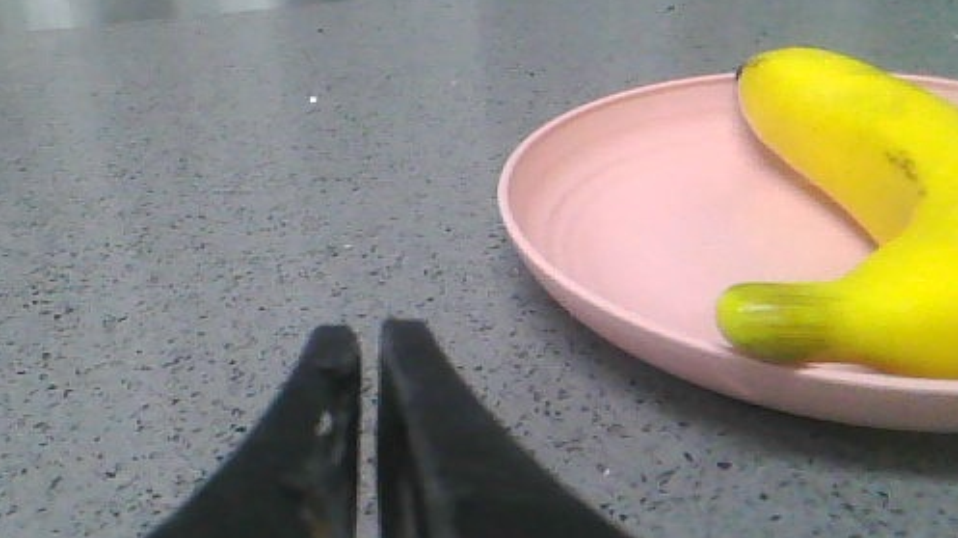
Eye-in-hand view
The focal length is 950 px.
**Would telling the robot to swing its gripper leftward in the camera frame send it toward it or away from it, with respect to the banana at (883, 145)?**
Away from it

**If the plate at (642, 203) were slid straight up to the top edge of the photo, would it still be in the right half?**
Yes

